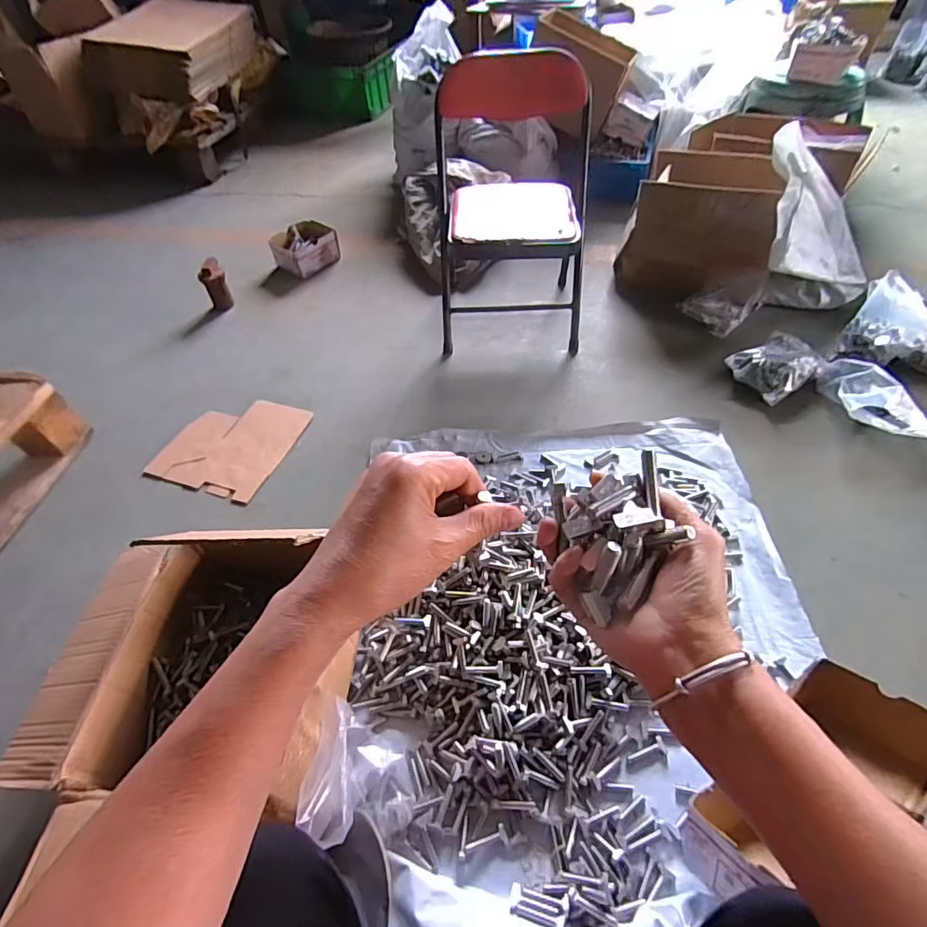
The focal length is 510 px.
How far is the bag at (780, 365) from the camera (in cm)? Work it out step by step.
Edge pixels: (745, 386), (806, 343)
True span ≈ 16.0 cm
Span in pixels = √((806 - 745)² + (386 - 343)²) = 75 px
Distance from the camera = focal length × true span / span in pixels = 510 × 16.0 / 75 = 108.8 cm
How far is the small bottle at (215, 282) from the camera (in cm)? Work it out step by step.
Edge pixels: (204, 261), (228, 310)
True span ≈ 15.1 cm
Span in pixels = √((228 - 204)² + (310 - 261)²) = 55 px
Distance from the camera = focal length × true span / span in pixels = 510 × 15.1 / 55 = 140.0 cm
